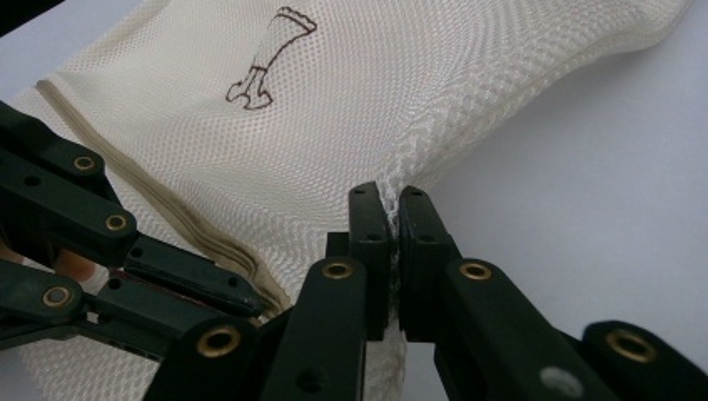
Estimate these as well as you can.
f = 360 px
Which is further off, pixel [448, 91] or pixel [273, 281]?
Pixel [273, 281].

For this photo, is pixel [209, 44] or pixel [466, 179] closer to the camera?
Pixel [466, 179].

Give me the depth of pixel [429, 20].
20.5 cm.

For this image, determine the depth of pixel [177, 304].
8.4 cm.

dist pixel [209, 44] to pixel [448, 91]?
22.3 cm.

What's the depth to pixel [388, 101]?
20.1 cm.

